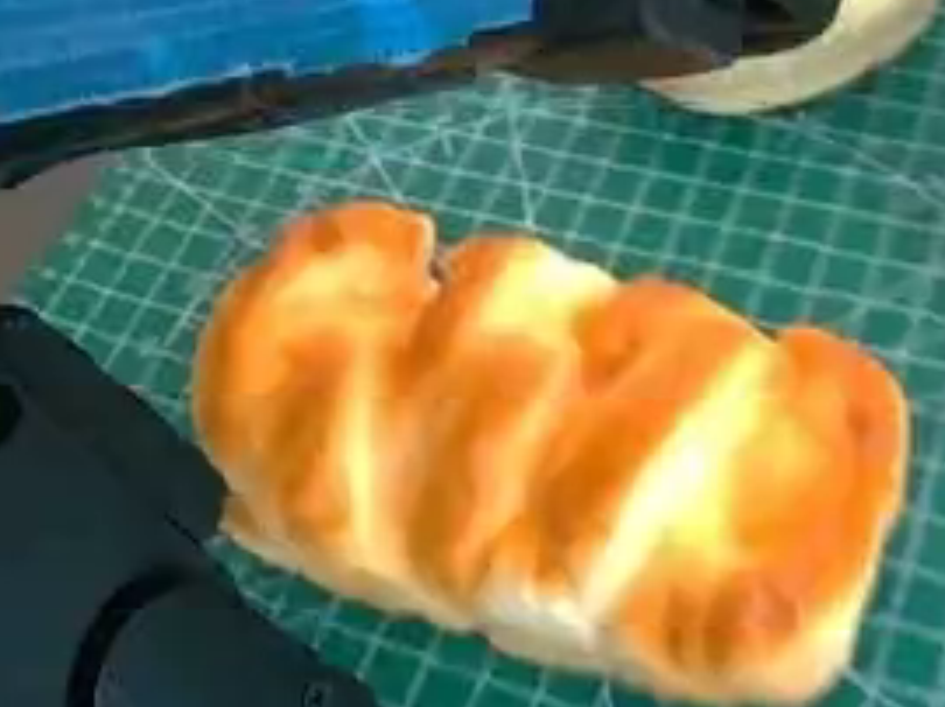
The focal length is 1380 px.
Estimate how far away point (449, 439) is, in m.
0.20
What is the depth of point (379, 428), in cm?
20.3
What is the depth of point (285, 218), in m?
0.28
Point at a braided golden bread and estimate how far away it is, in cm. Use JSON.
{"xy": [516, 446], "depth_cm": 19.5}
